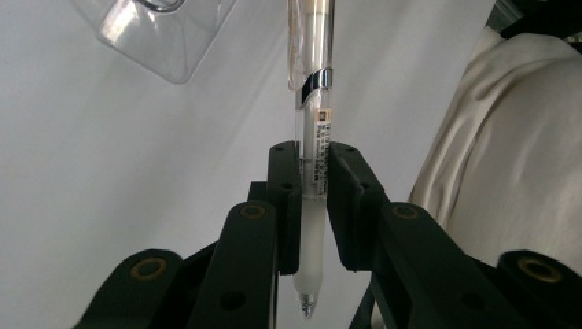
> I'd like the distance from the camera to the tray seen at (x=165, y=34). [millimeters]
189
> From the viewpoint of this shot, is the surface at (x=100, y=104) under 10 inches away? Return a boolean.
True
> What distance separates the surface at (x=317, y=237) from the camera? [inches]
4.1
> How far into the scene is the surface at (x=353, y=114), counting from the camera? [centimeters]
23.4
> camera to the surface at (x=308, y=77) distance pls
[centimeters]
9.1
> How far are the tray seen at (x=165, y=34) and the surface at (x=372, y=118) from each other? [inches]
6.3
